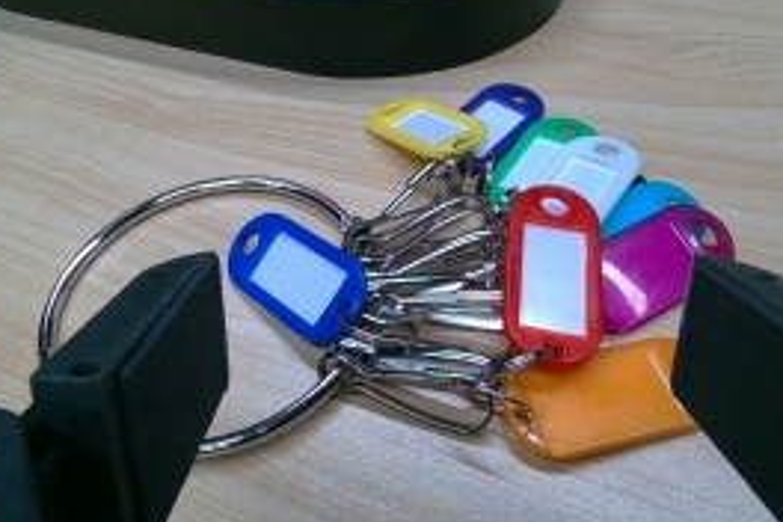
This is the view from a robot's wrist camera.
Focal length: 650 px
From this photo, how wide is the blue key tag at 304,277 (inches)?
0.8 inches
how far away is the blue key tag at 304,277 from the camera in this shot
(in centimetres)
15.0 centimetres
